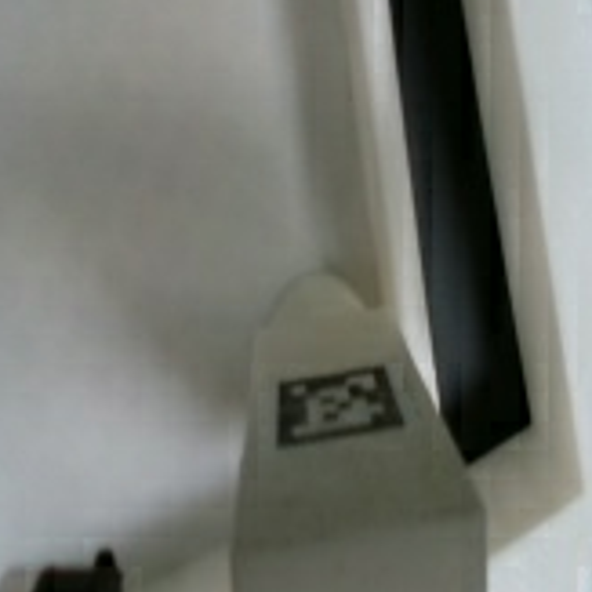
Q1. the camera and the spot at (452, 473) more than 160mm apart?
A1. Nope.

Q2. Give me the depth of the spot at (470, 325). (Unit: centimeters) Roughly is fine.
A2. 16

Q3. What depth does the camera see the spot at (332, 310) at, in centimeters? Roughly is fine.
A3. 15

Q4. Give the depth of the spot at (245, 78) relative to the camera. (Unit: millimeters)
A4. 148

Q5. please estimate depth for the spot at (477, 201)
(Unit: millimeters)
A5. 155

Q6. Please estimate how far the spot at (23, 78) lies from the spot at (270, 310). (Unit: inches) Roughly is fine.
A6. 3

